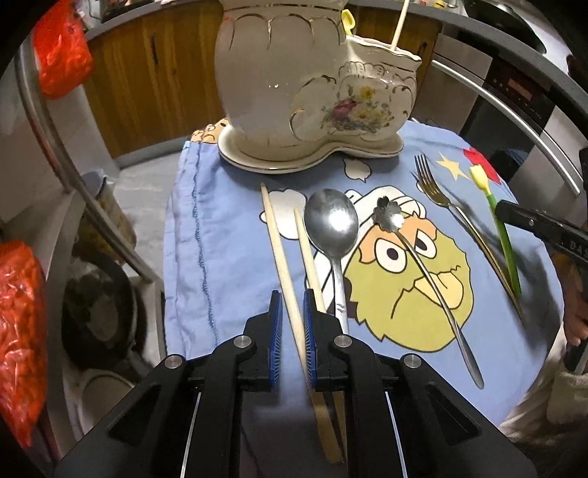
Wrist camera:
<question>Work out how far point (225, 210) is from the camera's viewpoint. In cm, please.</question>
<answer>roughly 16.0 centimeters</answer>
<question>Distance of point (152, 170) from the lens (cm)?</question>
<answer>roughly 91.0 centimeters</answer>
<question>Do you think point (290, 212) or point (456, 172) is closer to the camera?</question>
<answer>point (290, 212)</answer>
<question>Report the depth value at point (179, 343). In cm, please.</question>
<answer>roughly 10.7 centimeters</answer>
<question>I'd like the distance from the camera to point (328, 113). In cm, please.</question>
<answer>roughly 13.9 centimeters</answer>
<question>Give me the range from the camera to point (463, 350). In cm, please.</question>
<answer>roughly 11.5 centimeters</answer>
